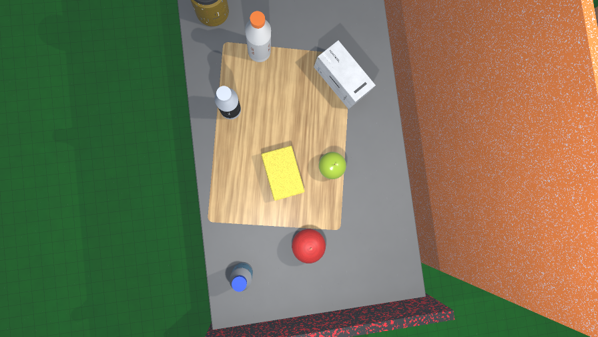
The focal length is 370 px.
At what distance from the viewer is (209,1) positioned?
2.565ft

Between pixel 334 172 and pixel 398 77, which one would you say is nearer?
pixel 334 172

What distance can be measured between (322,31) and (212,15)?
26.8 centimetres

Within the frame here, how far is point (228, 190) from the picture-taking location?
2.847ft

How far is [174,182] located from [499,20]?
1260mm

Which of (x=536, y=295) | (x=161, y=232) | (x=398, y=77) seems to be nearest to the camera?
(x=536, y=295)

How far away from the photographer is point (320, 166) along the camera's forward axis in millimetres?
849

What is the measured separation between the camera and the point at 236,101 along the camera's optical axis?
2.570 feet

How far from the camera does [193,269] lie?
150.9 cm

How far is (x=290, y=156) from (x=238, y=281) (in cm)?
29.7

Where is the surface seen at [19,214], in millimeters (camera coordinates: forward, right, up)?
(1466, -1115, -185)

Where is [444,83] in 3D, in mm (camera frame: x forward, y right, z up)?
(1021, 405, 236)

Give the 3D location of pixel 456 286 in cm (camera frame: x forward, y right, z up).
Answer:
(159.9, 68.4, -51.3)

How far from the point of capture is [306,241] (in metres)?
0.808

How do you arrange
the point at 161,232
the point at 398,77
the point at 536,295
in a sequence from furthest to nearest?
the point at 161,232, the point at 398,77, the point at 536,295

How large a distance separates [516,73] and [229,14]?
655mm

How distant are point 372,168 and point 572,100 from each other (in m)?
0.416

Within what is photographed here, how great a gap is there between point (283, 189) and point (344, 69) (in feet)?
1.012

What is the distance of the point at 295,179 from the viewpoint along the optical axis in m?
0.850

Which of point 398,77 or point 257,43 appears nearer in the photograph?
point 257,43

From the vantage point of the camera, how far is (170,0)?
158.0cm

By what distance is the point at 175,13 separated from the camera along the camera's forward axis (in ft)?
5.177
